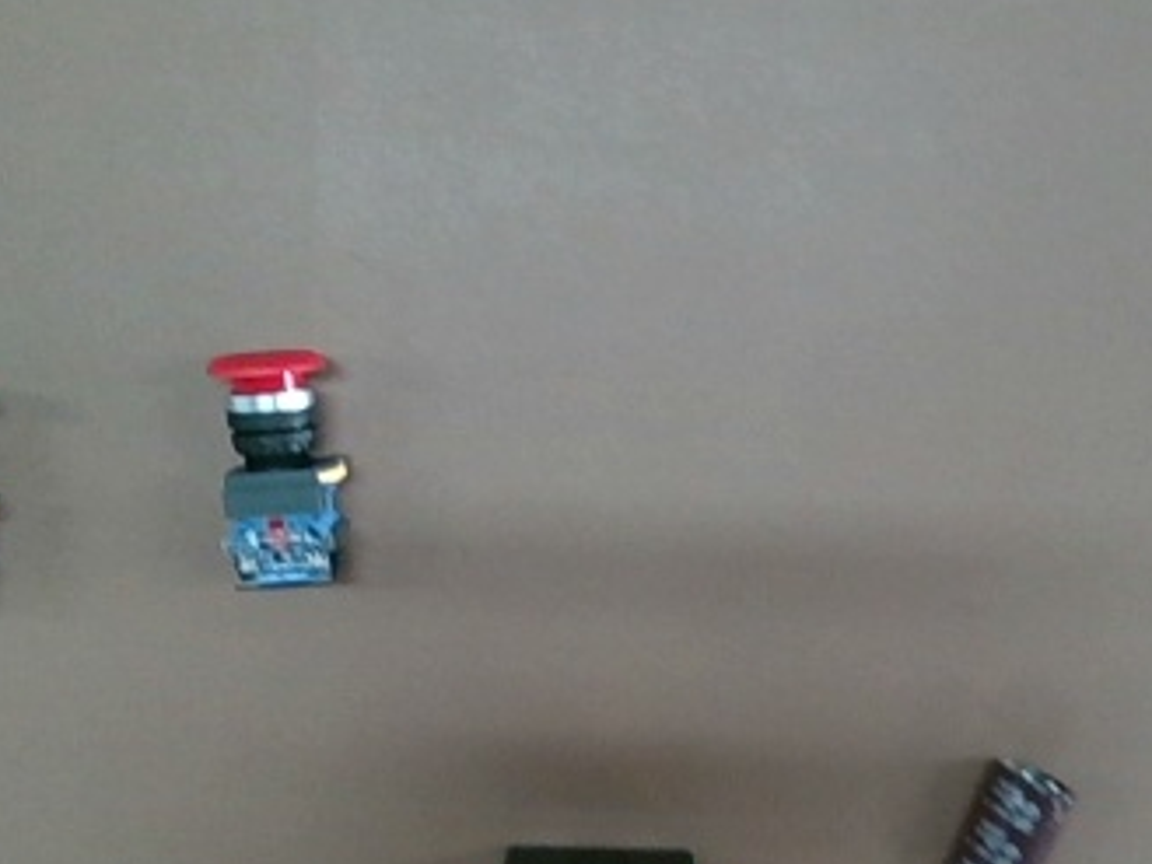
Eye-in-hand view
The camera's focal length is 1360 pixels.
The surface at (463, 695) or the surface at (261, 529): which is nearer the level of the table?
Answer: The surface at (463, 695).
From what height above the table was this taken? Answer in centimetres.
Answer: 47.8 centimetres.
